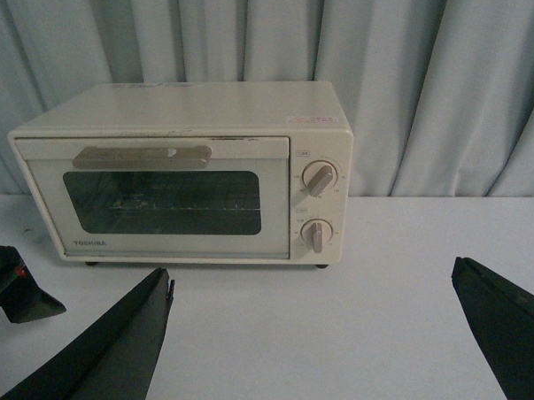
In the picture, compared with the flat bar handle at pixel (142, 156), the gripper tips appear lower.
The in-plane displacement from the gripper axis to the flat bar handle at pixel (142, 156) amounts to 13.6 cm left and 7.5 cm down.
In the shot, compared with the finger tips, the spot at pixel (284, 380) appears lower.
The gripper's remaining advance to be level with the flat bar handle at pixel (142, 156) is 24.6 cm.
